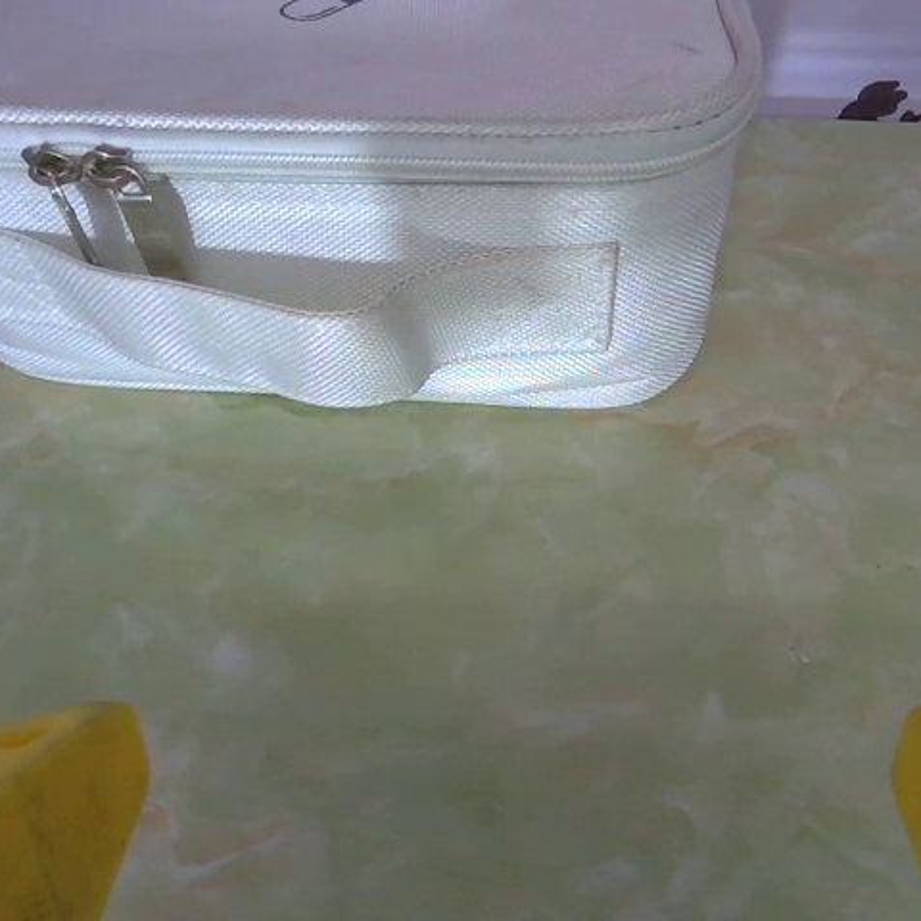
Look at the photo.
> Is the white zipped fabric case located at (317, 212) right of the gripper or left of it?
left
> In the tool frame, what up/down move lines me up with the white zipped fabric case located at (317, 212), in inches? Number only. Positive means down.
-1.4
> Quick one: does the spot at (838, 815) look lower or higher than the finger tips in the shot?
lower
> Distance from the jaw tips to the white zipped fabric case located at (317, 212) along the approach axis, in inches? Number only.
4.8
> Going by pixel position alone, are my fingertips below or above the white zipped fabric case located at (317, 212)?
below
